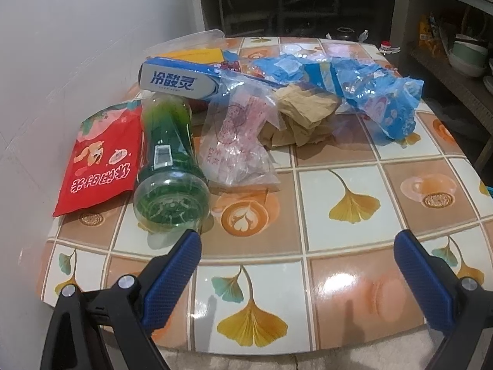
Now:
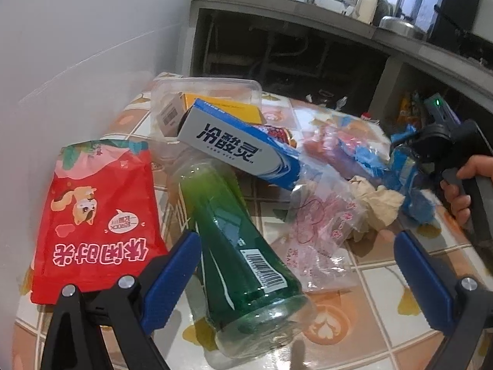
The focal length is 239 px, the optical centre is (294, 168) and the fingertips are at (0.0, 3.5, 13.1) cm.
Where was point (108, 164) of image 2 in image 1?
[112, 123]
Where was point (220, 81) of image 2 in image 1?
[186, 37]
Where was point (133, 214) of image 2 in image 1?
[124, 149]
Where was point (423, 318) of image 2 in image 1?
[358, 229]
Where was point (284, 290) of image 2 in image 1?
[168, 167]
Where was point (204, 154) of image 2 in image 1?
[160, 93]
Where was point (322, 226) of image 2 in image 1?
[245, 128]
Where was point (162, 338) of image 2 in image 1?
[124, 227]
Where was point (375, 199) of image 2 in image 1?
[299, 98]
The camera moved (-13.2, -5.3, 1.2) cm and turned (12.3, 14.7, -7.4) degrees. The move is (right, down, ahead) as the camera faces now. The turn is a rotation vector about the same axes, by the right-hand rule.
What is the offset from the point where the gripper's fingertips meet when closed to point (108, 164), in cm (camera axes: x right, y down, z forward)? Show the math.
In image 1: (112, 123)
Lens distortion: too large to triangulate
Estimated depth ~ 21.3 cm
Right of the camera ~ -21.3 cm
Down from the camera ~ -0.4 cm
Offset = (right, down, depth) - fingertips = (-21.3, -0.4, 21.3) - (0.0, 3.5, 13.1) = (-21.3, -3.9, 8.2) cm
If I closed now, would that point be between the fingertips? no
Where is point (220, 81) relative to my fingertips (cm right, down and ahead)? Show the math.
In image 1: (186, 37)
Lens distortion: too large to triangulate
Estimated depth ~ 29.3 cm
Right of the camera ~ -9.9 cm
Down from the camera ~ -11.5 cm
Offset = (right, down, depth) - fingertips = (-9.9, -11.5, 29.3) - (0.0, 3.5, 13.1) = (-9.9, -15.0, 16.2) cm
If I closed now, would that point be between the fingertips? no
